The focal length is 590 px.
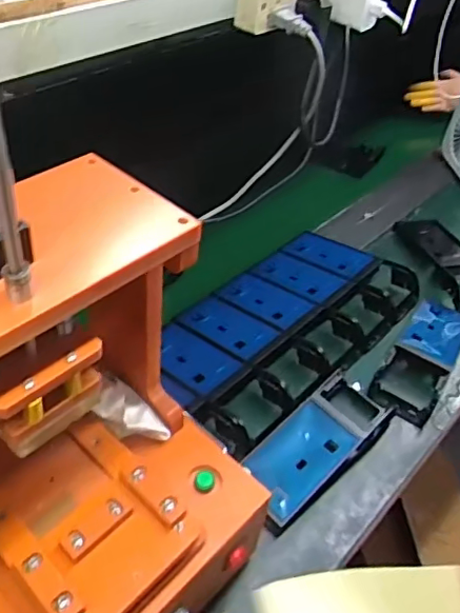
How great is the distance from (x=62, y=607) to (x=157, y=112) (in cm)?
156.4

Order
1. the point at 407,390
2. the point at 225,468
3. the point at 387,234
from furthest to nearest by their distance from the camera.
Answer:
the point at 387,234
the point at 407,390
the point at 225,468

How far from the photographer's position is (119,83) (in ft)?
5.555

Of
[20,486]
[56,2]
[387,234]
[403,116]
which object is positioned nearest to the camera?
[56,2]

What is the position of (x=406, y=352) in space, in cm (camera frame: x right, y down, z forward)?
(23.0, 5.8, 78.7)

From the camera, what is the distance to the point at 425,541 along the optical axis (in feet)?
3.681

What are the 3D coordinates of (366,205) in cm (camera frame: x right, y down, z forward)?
(25.0, -18.6, 108.3)

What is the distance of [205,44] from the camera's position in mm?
1642

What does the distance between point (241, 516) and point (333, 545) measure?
0.162 meters

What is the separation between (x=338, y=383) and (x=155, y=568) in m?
0.376

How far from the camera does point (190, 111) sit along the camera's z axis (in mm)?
1707

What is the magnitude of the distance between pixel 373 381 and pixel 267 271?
0.235m

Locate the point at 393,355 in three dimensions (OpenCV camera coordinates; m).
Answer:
(0.210, 0.061, 0.779)

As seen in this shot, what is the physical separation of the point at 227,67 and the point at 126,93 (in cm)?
32.4

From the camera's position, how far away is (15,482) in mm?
461

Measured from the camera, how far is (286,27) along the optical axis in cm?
56.4

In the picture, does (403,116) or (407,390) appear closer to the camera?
(407,390)

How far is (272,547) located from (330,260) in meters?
0.458

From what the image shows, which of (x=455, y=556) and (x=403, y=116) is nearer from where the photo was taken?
(x=455, y=556)

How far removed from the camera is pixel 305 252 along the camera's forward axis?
37.44 inches

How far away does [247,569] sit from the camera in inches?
23.60

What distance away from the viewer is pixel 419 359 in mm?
773

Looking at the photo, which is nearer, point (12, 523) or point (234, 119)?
point (12, 523)
